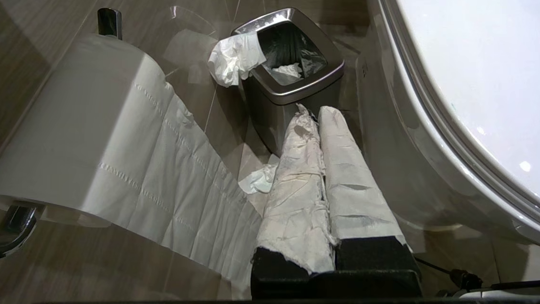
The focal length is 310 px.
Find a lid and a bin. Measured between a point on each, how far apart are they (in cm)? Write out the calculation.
Lid: at (497, 20), depth: about 40.8 cm
Bin: at (293, 40), depth: about 70.5 cm
Gap across the image: about 27.2 cm
Depth gap = 70.5 - 40.8 = 29.7 cm
Total distance = sqrt(gap across the image^2 + depth gap^2) = sqrt(27.2^2 + 29.7^2) = 40.3 cm
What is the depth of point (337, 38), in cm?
106.1
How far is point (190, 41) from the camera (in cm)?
46.6
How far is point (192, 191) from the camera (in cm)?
26.5
